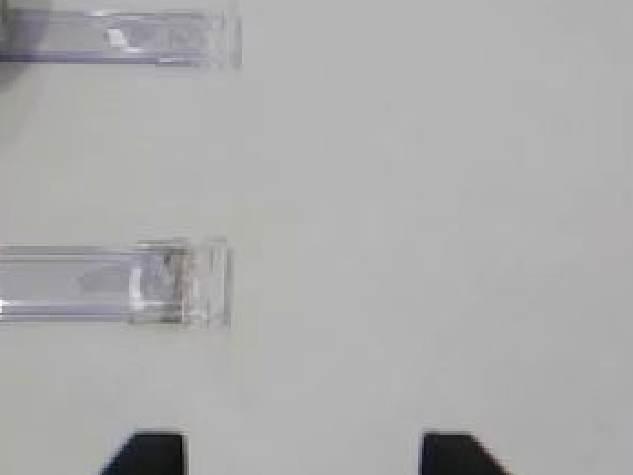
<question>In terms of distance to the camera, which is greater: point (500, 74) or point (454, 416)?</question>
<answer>Of point (500, 74) and point (454, 416), the one sitting further away is point (500, 74).</answer>
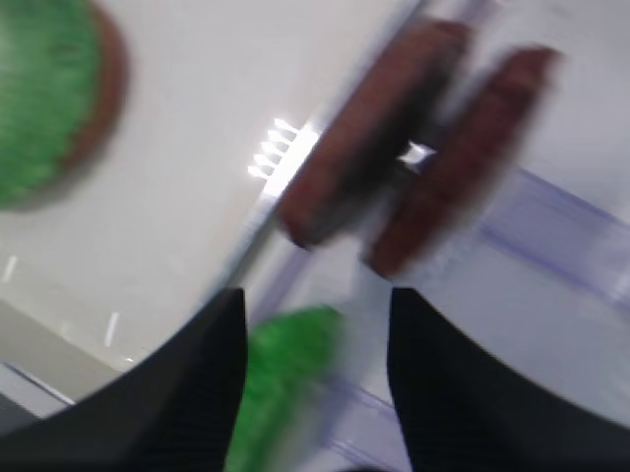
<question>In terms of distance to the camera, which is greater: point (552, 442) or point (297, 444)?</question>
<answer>Of point (552, 442) and point (297, 444), the one sitting further away is point (297, 444).</answer>
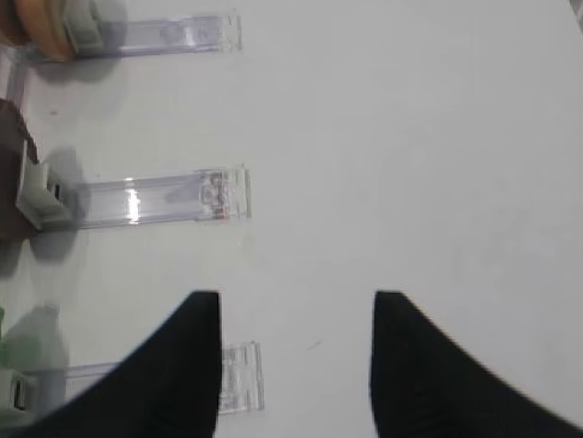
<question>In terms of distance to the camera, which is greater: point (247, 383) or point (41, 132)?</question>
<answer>Of point (247, 383) and point (41, 132), the one sitting further away is point (41, 132).</answer>
